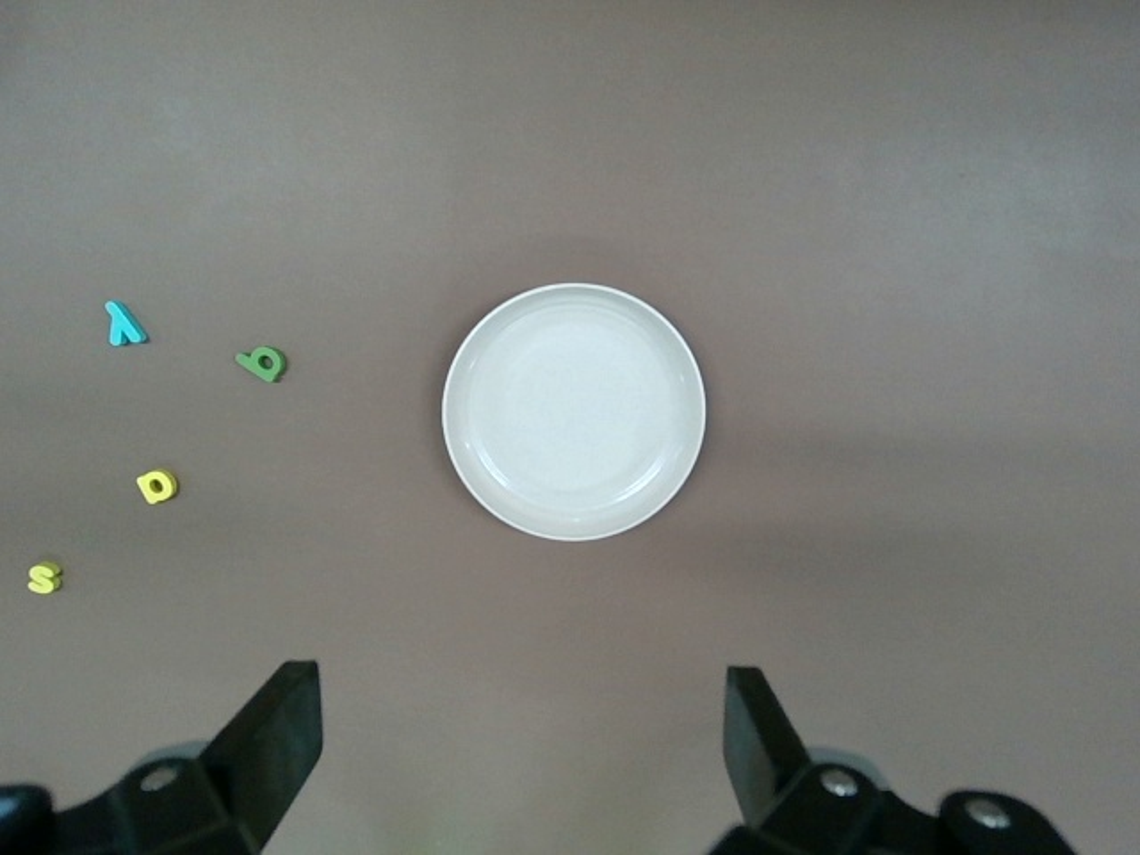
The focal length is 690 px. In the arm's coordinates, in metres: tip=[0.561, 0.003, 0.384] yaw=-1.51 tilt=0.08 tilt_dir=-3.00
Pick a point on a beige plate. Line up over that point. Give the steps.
Beige plate: at (574, 414)
Spot straight below the gripper: (552, 411)
Gap right in the picture ≈ 0.017 m
Gap up in the picture ≈ -0.002 m
Picture right, in the arm's axes = (cos(yaw), sin(yaw)) = (cos(-1.51), sin(-1.51)) = (0.061, -0.998)
Picture up, in the arm's axes = (-sin(yaw), cos(yaw)) = (0.998, 0.061)
Move = gap right * picture right + gap up * picture up = 0.017 * (0.061, -0.998) + (-0.002) * (0.998, 0.061) = (-0.001, -0.017) m
Goal = tip + move = (0.561, 0.003) + (-0.001, -0.017) = (0.560, -0.014) m
Distance to move = sqrt((-0.001)^2 + (-0.017)^2) = 0.017 m
Lined up already (within 0.02 m)? 0.017 < 0.02, so yes
